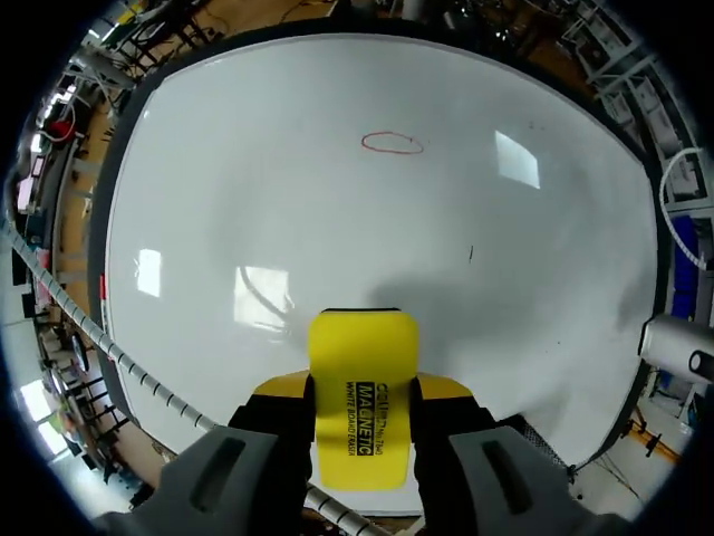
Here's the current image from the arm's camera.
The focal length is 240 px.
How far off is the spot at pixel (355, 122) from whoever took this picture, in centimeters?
16.5 cm
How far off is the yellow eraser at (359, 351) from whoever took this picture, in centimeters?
9.4 cm
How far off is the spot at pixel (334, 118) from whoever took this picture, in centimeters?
16.6 cm
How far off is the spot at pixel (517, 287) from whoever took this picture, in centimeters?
16.6 cm
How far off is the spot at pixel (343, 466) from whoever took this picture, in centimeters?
8.7 cm
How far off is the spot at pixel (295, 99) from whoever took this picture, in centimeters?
16.6 cm
